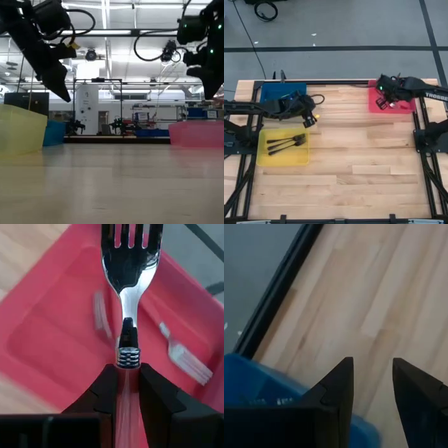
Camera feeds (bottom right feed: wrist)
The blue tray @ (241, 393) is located 8.3 inches from the end effector's fingertips.
